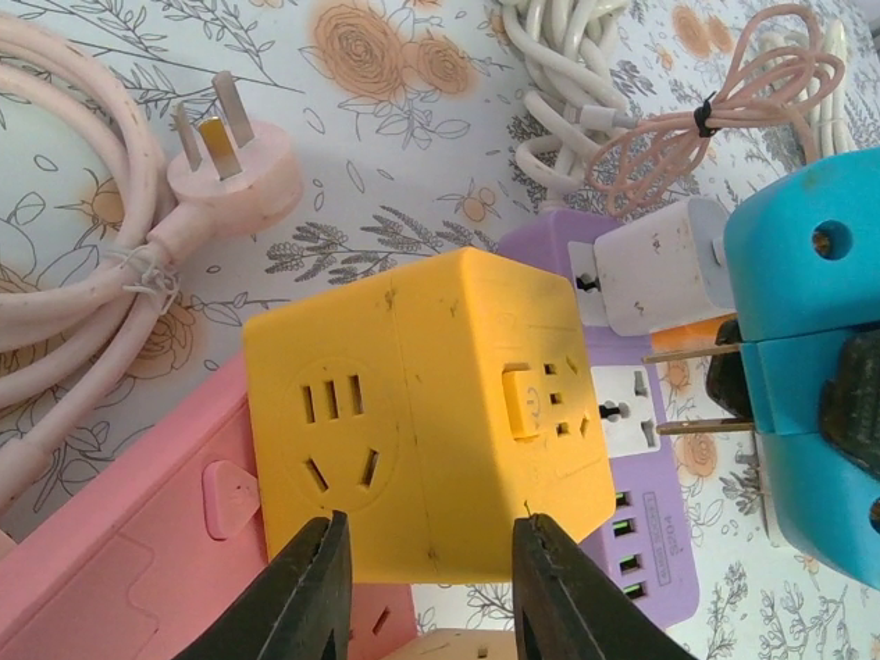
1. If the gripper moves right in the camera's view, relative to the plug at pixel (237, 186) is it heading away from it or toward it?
away from it
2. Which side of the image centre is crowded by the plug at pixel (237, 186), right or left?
left
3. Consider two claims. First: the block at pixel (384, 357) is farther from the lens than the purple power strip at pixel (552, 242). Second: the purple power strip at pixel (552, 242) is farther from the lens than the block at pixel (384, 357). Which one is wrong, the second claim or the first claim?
the first claim
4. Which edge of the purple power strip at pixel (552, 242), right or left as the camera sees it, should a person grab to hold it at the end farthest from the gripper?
right
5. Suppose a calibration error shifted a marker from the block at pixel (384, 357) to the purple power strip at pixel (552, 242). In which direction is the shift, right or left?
right
